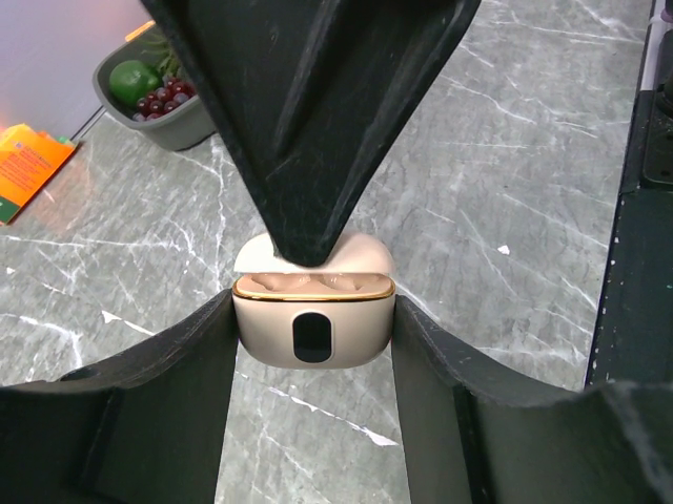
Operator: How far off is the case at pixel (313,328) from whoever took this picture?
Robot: Approximately 12.9 cm.
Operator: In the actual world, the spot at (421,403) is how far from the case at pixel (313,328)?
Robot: Approximately 4.3 cm.
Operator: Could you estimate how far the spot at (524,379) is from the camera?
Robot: Approximately 7.8 cm.
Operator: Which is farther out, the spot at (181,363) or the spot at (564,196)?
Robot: The spot at (564,196).
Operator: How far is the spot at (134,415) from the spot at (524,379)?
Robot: Approximately 7.0 cm.
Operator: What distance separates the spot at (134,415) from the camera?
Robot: Approximately 6.8 cm.
